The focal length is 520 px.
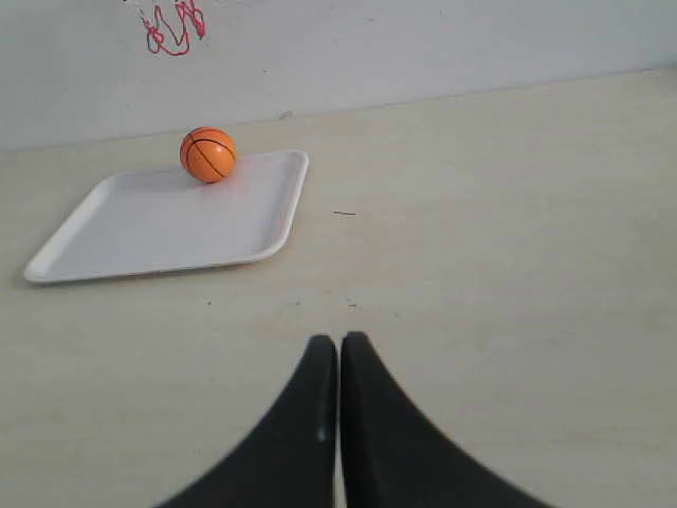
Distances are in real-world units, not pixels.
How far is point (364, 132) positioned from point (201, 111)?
0.791 feet

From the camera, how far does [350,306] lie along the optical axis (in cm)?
38.7

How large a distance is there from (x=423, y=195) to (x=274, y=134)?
0.253 metres

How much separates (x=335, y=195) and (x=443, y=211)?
4.41 inches

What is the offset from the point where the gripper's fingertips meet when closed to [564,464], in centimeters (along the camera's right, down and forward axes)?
(11.6, 8.5, 14.7)

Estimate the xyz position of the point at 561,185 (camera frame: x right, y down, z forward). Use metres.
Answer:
(0.197, -0.042, 0.462)

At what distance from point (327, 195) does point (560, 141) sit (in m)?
0.238

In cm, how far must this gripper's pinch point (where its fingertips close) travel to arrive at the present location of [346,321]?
25.8

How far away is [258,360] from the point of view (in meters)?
0.362

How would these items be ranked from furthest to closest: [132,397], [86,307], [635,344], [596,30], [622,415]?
1. [596,30]
2. [86,307]
3. [132,397]
4. [635,344]
5. [622,415]

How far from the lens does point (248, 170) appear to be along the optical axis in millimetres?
590

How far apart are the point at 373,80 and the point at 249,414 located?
1.508ft

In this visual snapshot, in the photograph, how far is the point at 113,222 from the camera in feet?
1.809

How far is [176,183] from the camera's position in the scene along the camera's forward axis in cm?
59.8

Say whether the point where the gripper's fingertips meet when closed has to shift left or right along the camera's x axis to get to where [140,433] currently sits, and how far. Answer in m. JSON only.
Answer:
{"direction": "left", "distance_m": 0.124}

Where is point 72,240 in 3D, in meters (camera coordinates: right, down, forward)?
(-0.271, 0.008, 0.538)

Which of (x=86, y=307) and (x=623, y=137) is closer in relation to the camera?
(x=86, y=307)

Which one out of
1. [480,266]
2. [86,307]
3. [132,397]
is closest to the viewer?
[132,397]

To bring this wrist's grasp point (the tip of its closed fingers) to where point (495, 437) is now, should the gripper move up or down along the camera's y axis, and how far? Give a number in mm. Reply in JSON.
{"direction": "down", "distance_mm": 79}

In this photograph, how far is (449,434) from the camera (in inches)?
11.49

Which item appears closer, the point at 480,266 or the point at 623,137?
the point at 480,266

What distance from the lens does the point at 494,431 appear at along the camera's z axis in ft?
0.947

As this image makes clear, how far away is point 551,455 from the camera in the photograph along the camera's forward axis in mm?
272

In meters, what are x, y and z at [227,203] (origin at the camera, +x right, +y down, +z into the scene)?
(-0.113, -0.031, 0.540)

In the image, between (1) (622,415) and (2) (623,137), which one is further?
(2) (623,137)

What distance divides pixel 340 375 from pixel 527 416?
0.234m

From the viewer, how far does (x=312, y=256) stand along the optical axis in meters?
0.445
